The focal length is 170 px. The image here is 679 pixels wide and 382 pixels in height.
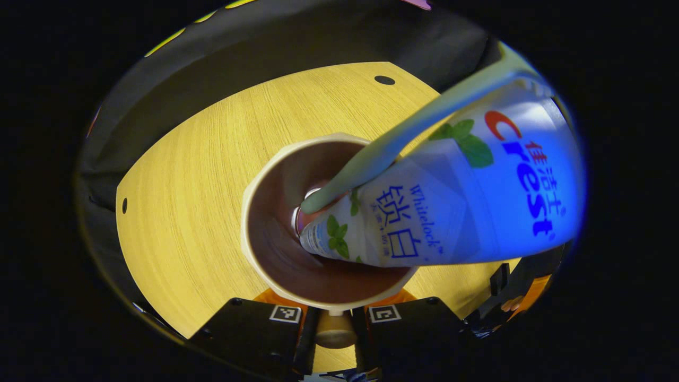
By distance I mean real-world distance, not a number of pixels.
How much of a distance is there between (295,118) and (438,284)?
1.606 feet

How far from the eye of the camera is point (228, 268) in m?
0.242

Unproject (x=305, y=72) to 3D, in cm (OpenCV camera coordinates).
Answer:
(-8.7, -38.0, 34.5)

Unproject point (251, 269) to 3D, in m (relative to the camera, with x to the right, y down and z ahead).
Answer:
(-0.154, 0.152, 0.247)

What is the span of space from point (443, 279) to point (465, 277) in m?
0.070

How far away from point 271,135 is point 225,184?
5.90 inches

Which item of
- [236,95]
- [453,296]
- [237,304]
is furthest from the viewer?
[236,95]

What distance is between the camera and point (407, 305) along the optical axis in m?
0.062

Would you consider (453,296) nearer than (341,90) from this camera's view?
Yes

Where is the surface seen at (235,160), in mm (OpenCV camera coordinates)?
(-212, -81, 302)

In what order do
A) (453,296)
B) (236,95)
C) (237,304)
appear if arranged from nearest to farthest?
(237,304) < (453,296) < (236,95)

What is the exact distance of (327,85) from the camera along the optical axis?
34.5cm

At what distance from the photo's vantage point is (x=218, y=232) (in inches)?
10.61

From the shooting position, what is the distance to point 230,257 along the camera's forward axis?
25.3cm

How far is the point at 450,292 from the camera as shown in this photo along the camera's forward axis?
236 mm

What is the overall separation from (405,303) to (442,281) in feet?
0.930

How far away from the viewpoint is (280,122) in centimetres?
32.2

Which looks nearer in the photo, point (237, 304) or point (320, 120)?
point (237, 304)

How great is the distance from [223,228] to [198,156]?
0.210m

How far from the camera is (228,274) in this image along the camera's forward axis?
0.773ft

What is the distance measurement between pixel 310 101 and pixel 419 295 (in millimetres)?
514

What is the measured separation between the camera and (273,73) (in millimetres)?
315
